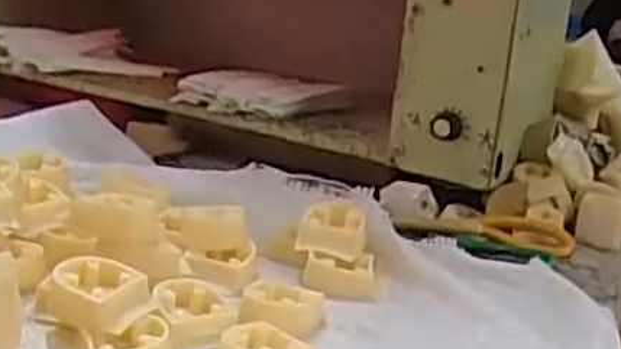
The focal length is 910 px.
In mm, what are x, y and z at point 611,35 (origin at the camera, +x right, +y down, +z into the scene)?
(622, -289, 1906)

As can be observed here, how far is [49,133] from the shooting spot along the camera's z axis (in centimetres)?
85.4

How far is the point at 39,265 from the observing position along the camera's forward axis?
1.953ft

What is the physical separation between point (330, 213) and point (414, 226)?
4.83 inches

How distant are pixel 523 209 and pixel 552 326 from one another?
20.5 cm

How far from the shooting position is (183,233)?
667 millimetres

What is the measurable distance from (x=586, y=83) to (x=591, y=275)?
302 millimetres

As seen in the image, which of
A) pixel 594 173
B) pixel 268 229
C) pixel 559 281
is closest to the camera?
pixel 559 281

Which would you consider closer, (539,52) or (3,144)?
(3,144)

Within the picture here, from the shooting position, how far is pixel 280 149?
0.923m

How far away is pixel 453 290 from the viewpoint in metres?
0.665

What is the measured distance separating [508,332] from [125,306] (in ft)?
0.832

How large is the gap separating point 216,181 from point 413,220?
0.175 metres

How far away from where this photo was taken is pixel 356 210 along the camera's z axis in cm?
69.9

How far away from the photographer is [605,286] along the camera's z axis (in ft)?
2.425

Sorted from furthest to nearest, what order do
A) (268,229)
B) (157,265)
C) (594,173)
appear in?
1. (594,173)
2. (268,229)
3. (157,265)

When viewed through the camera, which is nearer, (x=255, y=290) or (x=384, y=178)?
(x=255, y=290)

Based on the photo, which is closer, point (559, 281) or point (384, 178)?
point (559, 281)

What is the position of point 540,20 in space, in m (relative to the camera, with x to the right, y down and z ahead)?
(0.218, -0.146, 0.870)

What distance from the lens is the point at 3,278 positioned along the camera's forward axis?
0.504 m

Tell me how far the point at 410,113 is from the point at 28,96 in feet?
1.625

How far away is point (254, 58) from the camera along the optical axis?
4.622 feet

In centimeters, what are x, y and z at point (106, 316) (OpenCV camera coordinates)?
(-11.8, 8.2, 52.5)
